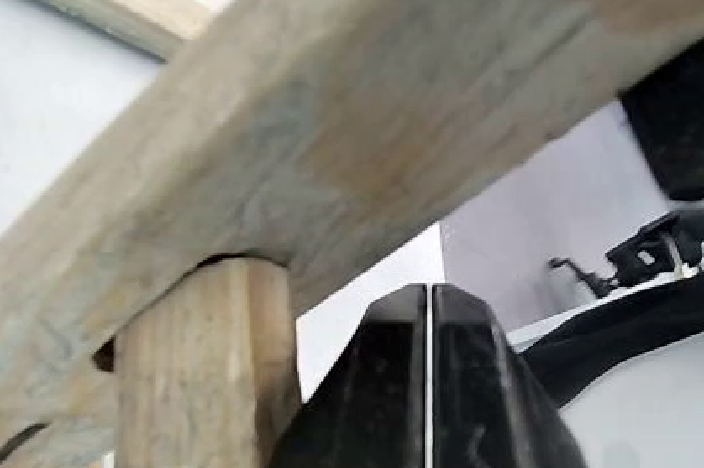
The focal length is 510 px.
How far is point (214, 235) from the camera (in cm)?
6.9
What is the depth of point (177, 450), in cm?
6.6
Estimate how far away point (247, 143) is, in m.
0.06
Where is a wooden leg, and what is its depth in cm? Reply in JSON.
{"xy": [205, 371], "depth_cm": 6.7}
